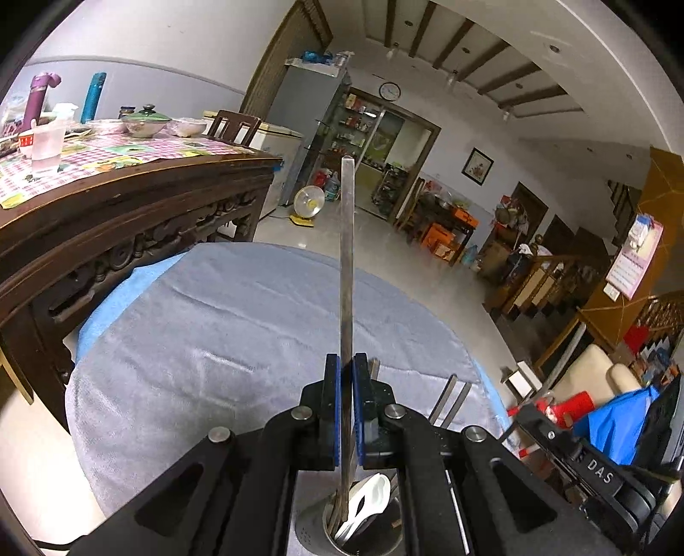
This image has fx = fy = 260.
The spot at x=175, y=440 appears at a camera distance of 23 cm.
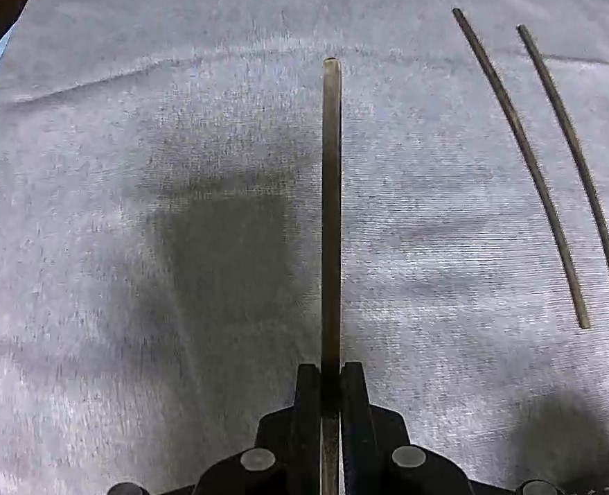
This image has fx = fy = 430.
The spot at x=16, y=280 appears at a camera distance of 23 cm.
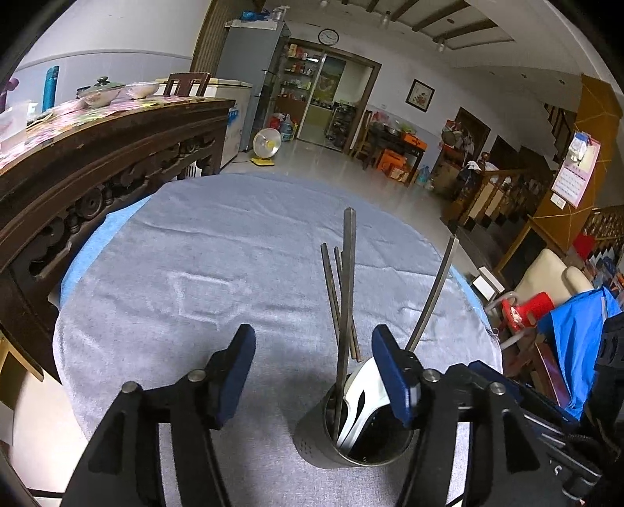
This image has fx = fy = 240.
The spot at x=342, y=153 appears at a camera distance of 431 cm.
